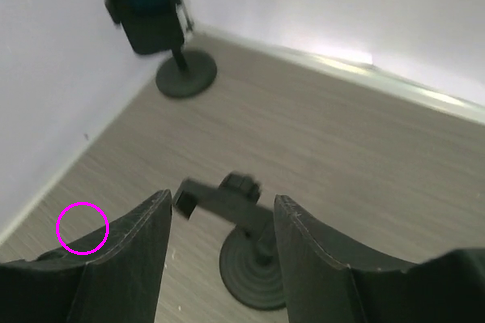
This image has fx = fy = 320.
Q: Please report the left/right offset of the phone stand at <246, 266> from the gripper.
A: 1 inch right
